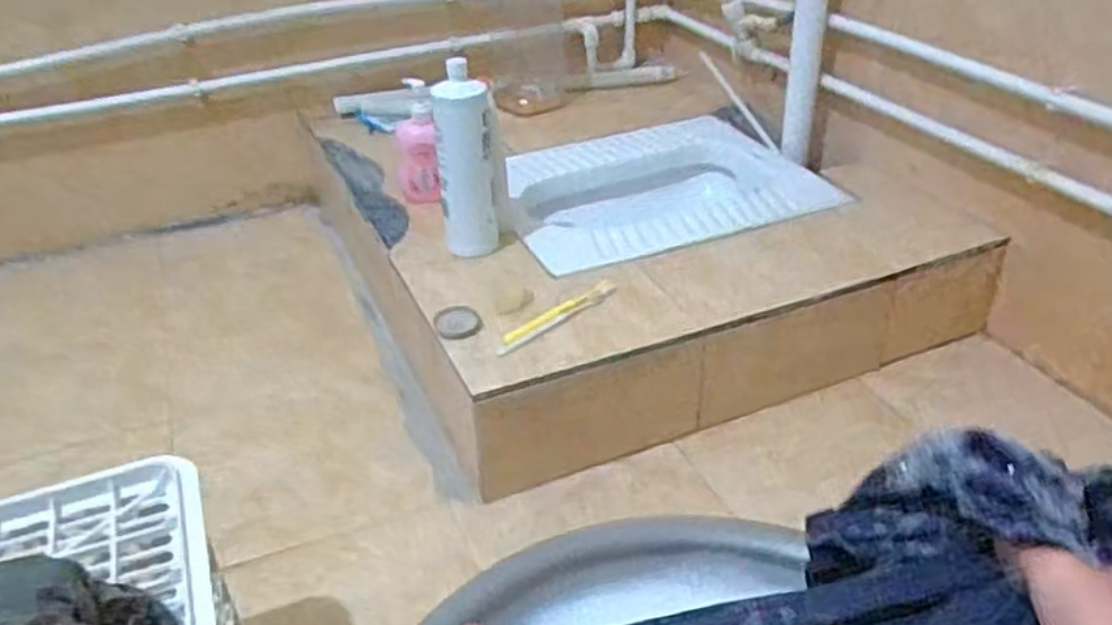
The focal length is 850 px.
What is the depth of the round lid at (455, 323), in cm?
103.8
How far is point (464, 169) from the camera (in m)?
1.11
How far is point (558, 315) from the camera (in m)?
1.05
